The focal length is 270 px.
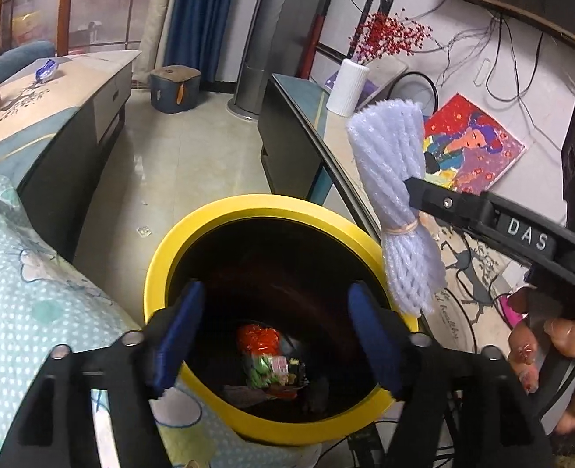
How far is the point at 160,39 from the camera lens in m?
1.276

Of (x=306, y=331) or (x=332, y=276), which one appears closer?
(x=332, y=276)

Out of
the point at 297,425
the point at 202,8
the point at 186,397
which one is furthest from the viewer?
the point at 202,8

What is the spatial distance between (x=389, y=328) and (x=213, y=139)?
1.419m

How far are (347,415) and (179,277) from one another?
19.3 centimetres

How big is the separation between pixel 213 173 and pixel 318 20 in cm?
121.3

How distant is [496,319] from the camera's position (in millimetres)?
403

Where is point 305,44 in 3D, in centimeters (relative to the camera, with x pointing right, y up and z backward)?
(12.3, 119.1, -139.1)

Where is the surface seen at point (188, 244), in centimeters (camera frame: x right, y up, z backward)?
(-9.8, -1.1, -25.5)

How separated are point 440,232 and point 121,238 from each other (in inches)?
36.82

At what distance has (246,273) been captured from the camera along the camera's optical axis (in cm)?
37.6

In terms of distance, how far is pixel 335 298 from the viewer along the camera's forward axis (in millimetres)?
367

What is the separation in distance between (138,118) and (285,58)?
3.171 ft

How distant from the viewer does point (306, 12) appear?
3.952ft

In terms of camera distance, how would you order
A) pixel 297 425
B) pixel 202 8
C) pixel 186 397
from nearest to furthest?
pixel 186 397 → pixel 297 425 → pixel 202 8

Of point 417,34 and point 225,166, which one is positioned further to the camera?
point 225,166

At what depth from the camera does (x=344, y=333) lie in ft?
1.168

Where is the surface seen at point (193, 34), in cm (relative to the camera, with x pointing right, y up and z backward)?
(-59.3, 126.7, -129.9)

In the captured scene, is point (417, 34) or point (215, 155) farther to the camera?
point (215, 155)

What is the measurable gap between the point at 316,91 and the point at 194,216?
0.937 meters

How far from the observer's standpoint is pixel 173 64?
56.89 inches

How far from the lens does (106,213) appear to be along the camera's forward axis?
82.3 cm

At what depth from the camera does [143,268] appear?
29.41 inches
